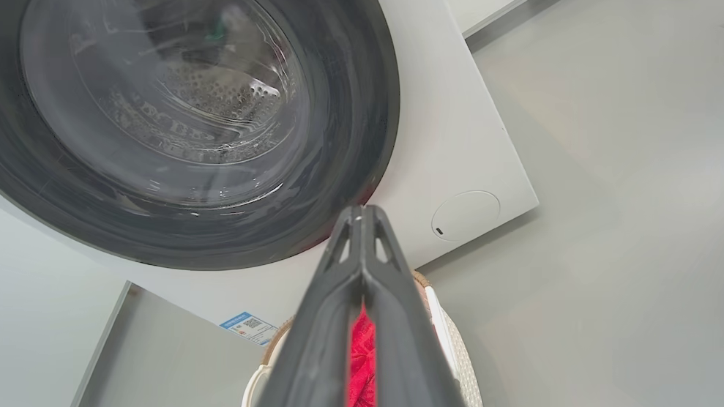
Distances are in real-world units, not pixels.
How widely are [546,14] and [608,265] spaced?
85.7 cm

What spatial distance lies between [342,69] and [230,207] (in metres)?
0.249

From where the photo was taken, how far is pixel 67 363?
994 millimetres

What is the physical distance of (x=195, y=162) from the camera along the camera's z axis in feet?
1.663

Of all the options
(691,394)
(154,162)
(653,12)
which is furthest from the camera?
(653,12)

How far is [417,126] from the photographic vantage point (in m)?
0.482

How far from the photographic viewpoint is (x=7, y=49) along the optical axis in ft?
1.205

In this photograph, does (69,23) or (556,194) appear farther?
(556,194)

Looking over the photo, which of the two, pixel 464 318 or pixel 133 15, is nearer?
pixel 133 15

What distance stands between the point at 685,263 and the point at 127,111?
0.741 m

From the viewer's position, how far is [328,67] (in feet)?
1.357

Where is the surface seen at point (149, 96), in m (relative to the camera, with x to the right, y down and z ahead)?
(-0.263, -0.133, 0.455)

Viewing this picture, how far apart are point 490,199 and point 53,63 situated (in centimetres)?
59.3

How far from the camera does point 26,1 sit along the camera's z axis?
0.344 metres

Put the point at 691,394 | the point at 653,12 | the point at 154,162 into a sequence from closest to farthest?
1. the point at 691,394
2. the point at 154,162
3. the point at 653,12

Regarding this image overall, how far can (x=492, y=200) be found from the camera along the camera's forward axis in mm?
577

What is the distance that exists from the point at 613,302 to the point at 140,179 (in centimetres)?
66.2

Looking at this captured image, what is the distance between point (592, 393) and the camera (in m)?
0.413

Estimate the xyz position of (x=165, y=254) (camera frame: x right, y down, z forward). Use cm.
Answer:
(-28.4, 7.3, 52.8)

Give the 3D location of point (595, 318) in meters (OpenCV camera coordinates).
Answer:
(0.313, 0.155, 0.464)

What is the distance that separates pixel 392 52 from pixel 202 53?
0.225 metres

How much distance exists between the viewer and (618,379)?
0.406 m
